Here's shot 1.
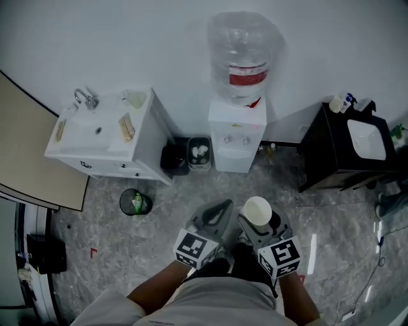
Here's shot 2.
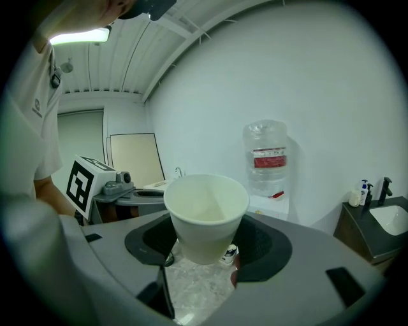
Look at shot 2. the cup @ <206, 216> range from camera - 9cm
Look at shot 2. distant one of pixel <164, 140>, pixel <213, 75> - Pixel <164, 140>
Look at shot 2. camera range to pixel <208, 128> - 99cm
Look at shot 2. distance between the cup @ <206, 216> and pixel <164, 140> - 178cm
